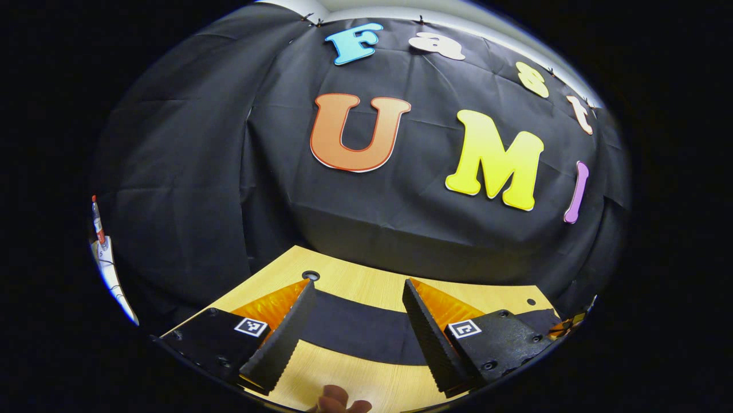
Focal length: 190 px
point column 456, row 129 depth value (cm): 46
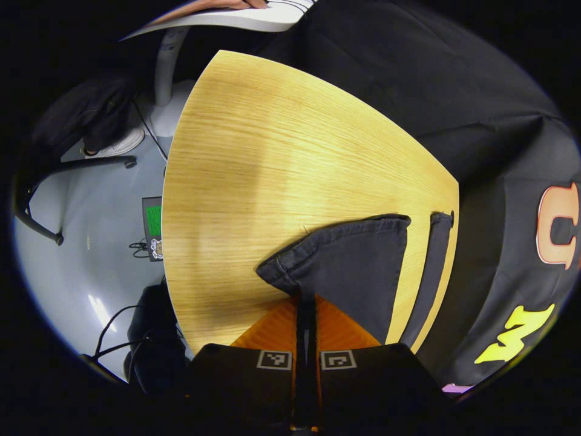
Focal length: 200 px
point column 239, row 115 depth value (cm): 12
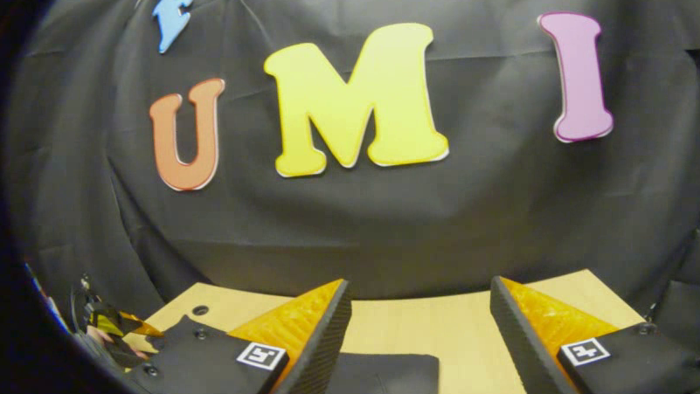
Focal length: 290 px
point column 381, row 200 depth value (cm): 60
